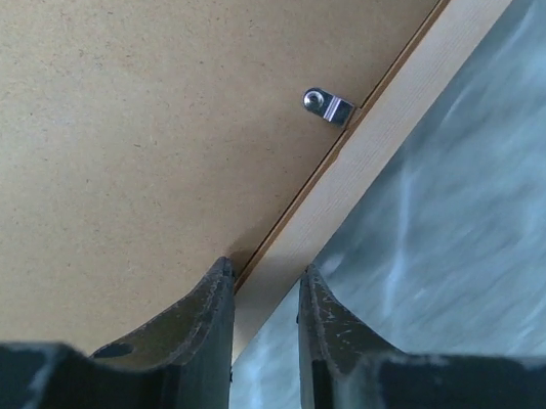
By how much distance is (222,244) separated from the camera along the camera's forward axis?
157 mm

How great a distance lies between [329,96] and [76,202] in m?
0.090

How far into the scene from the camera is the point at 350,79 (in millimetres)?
140

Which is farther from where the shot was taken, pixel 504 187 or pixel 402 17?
pixel 504 187

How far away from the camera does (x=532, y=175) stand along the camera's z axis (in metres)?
0.158

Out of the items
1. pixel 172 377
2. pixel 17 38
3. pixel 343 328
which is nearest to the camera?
pixel 172 377

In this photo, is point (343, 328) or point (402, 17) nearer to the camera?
point (343, 328)

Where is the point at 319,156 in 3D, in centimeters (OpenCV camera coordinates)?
(1.6, -1.6, 14.7)

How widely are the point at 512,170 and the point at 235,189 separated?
0.330 feet

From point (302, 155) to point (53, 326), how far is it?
11.2cm

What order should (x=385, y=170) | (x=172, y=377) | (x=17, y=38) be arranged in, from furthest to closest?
(x=385, y=170)
(x=17, y=38)
(x=172, y=377)

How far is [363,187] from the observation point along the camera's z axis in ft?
0.462

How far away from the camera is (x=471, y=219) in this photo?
0.534ft

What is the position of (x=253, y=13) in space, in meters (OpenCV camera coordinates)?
(-0.006, -0.057, 0.133)

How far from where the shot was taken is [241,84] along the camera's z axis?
14.0 centimetres

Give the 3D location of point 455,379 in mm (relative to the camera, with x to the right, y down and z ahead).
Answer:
(14, 13, 32)

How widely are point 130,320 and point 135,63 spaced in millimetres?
92

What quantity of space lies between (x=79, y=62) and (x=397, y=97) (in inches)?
3.80

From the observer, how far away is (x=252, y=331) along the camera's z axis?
156 millimetres

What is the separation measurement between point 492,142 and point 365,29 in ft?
0.203

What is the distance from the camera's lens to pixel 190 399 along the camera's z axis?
0.240 feet

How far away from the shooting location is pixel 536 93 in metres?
0.149

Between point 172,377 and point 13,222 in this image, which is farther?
point 13,222
